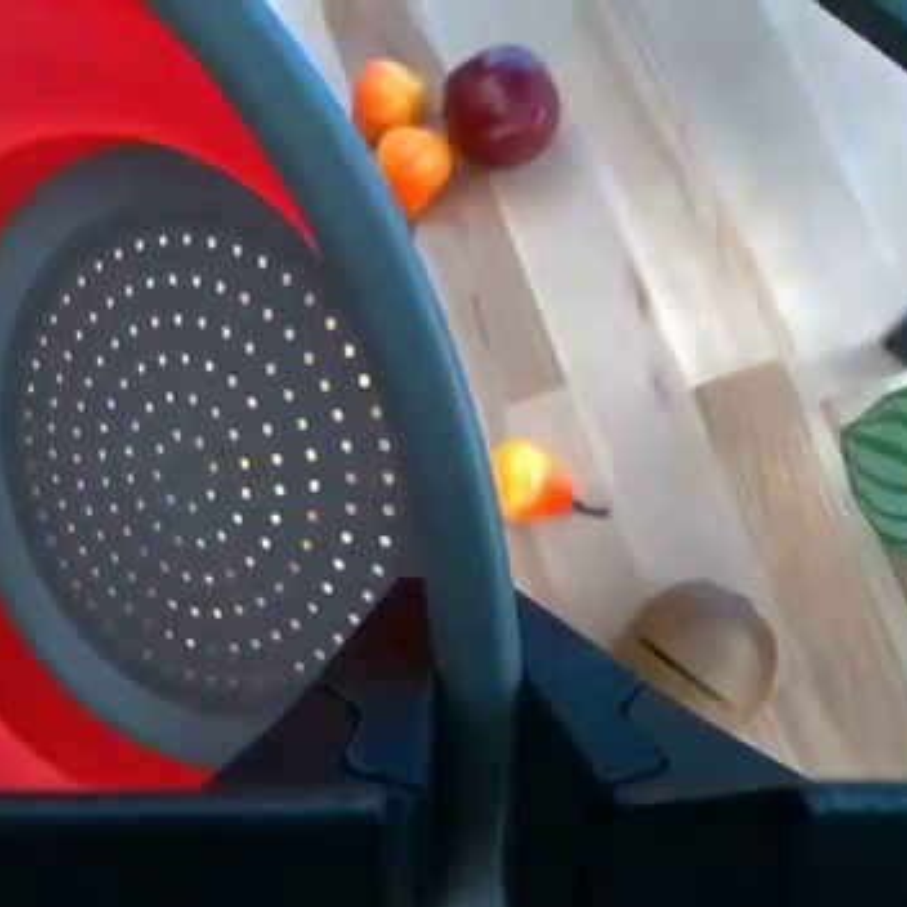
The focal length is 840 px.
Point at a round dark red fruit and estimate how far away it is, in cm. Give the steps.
Position in the image: (501, 86)
Edges: (476, 57), (527, 161)
Span in the image = √((527 - 476)² + (161 - 57)²) = 116 px
True span ≈ 4.5 cm
Depth = focal length · true span / span in the image = 840 · 4.5 / 116 = 32.6 cm
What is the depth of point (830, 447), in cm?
32.1
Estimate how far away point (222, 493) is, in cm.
16.2
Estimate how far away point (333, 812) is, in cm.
3.4
